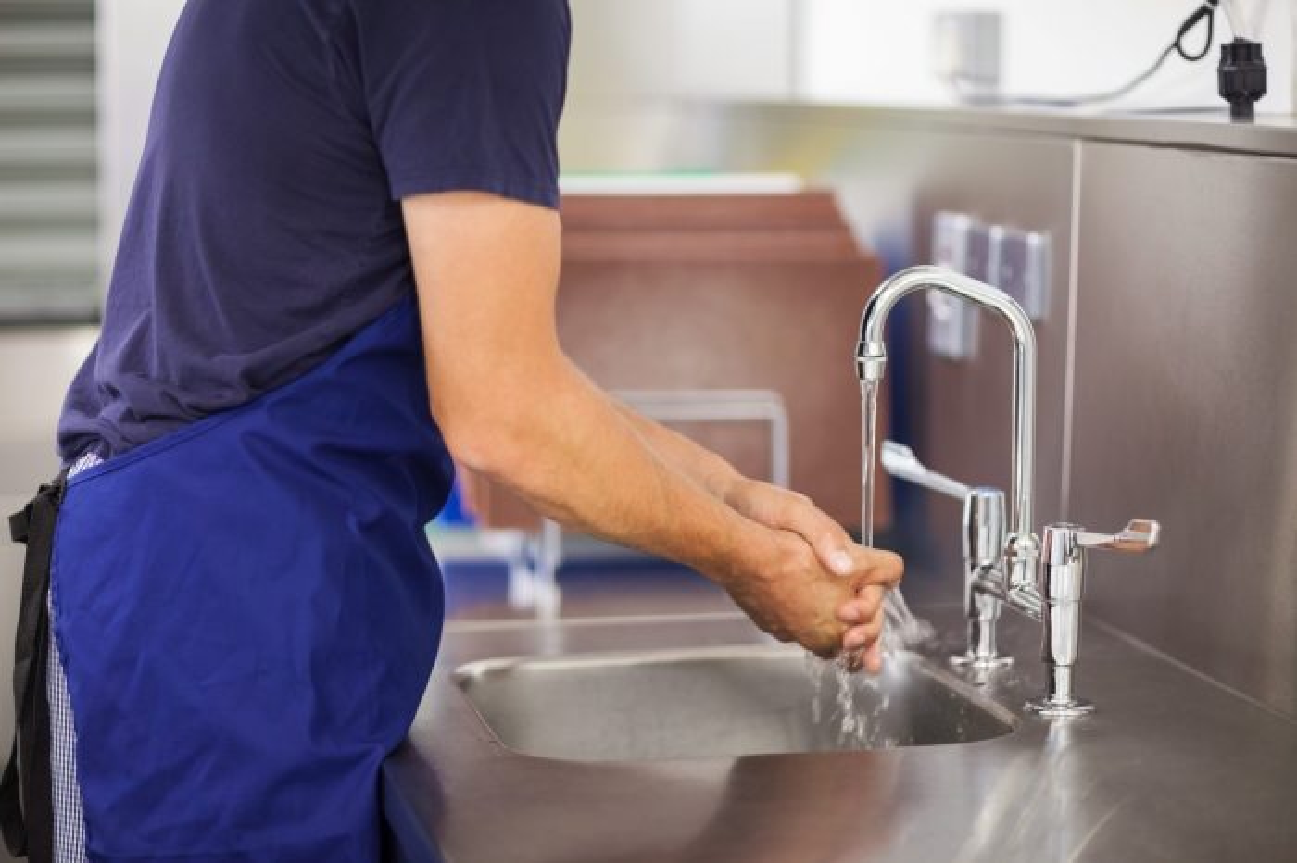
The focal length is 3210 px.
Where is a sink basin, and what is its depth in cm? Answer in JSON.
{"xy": [717, 702], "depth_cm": 257.9}
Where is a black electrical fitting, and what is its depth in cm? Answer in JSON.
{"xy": [1242, 76], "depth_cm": 238.5}
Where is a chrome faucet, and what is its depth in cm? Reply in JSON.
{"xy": [986, 526], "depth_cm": 243.2}
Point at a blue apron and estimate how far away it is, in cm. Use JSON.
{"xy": [256, 615], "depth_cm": 214.1}
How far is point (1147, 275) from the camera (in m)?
2.449
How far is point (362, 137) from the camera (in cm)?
209.7
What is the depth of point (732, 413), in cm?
290.0
